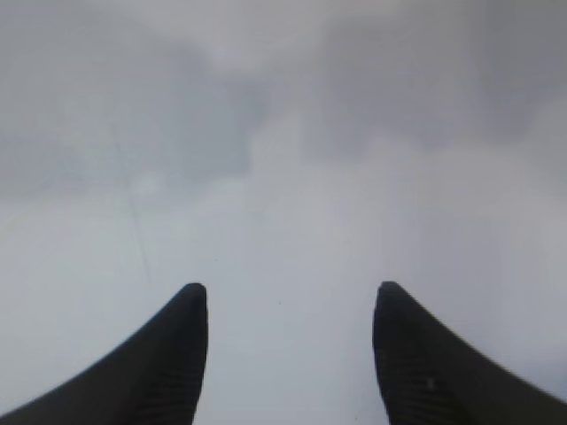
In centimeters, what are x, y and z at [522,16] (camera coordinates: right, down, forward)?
(11.2, -8.5, 20.6)

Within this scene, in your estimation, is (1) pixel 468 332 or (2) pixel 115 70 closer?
(2) pixel 115 70

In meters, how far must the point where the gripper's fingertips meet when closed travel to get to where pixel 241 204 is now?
0.093

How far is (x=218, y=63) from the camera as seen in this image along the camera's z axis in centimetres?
19.1

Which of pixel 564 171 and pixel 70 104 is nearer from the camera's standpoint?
pixel 70 104

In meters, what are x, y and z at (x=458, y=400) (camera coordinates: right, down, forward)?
(0.027, 0.031, 0.068)

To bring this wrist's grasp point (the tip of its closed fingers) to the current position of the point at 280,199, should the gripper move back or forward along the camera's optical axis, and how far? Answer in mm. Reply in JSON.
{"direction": "forward", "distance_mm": 88}

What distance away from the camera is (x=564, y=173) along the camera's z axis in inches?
8.98

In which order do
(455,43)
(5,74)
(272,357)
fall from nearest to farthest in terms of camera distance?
(5,74) < (455,43) < (272,357)

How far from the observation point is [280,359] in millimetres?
228

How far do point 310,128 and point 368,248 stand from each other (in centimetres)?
6.8

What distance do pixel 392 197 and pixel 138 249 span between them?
0.410 ft

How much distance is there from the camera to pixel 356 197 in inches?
8.44

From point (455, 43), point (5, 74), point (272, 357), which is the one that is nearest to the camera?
point (5, 74)

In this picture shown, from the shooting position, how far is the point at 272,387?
231 mm

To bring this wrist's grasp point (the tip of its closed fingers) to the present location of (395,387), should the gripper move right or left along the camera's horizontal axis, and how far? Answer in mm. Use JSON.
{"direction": "right", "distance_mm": 24}

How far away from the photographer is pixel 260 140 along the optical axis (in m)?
0.201

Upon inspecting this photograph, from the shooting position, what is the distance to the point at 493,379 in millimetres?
74

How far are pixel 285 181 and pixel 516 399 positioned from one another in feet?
0.489

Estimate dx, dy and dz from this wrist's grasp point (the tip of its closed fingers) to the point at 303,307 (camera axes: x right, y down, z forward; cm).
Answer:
(0.8, 2.4, 10.3)

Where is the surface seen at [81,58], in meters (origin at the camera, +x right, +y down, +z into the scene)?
(-0.084, -0.058, 0.182)

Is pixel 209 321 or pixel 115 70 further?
pixel 209 321

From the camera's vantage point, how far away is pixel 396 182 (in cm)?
21.6

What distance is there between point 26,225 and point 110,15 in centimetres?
9.8

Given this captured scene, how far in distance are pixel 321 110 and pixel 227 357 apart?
132mm

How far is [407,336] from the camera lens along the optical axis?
9.2 centimetres
